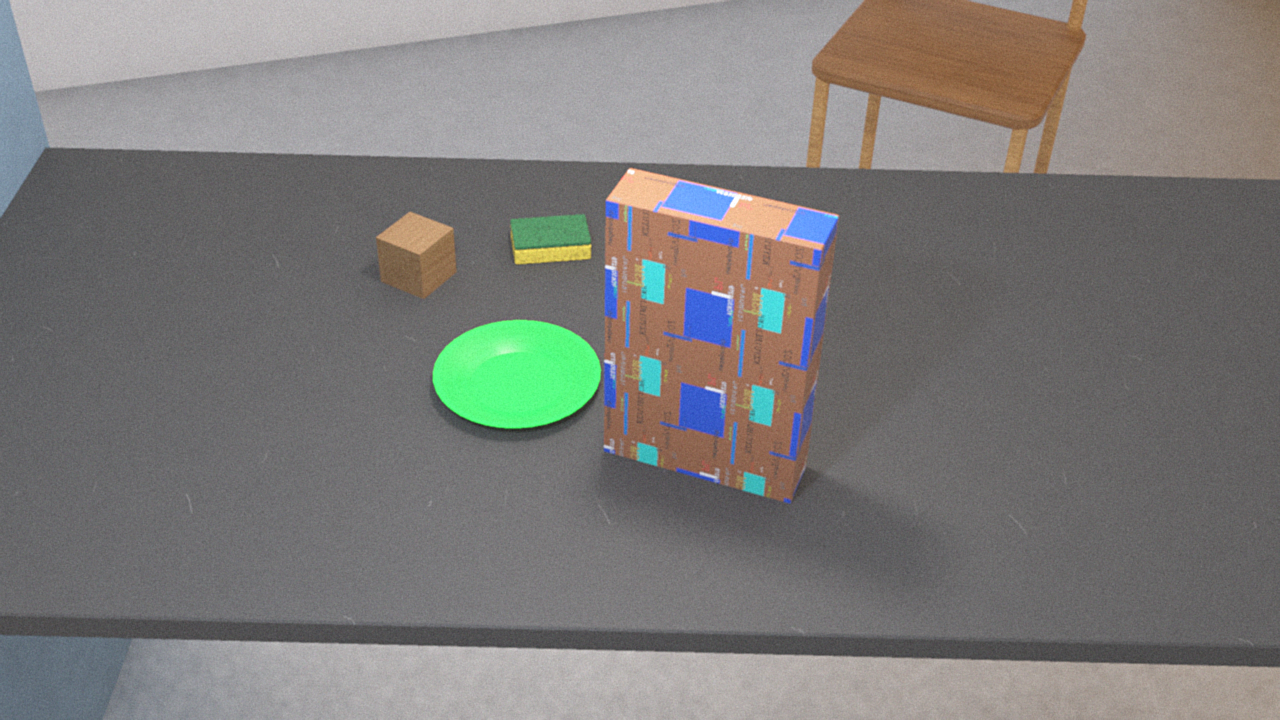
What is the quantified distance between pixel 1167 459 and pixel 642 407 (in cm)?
52.7

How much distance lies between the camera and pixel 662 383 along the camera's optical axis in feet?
4.385

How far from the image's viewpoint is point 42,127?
1.822 m

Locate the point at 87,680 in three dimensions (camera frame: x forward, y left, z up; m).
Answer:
(2.022, 0.775, -0.450)

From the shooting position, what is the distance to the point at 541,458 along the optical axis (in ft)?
4.628

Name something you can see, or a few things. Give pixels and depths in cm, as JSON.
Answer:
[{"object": "sponge", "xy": [550, 239], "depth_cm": 165.3}, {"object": "cube", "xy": [416, 255], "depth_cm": 157.0}]

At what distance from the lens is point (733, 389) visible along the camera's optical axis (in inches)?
51.53

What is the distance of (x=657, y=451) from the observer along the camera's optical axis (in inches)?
54.83

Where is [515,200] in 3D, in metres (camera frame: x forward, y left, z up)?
(1.762, 0.152, 0.195)

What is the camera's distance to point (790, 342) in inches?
49.30

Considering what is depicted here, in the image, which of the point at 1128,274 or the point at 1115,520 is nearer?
the point at 1115,520

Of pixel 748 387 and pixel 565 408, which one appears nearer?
pixel 748 387

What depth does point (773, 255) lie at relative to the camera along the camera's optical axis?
3.948ft

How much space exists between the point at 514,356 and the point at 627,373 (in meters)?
0.217

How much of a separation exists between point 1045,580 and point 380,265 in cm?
78.7

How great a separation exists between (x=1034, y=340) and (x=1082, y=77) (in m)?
2.294

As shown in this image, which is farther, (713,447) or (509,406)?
(509,406)

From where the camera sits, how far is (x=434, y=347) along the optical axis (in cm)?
153.9
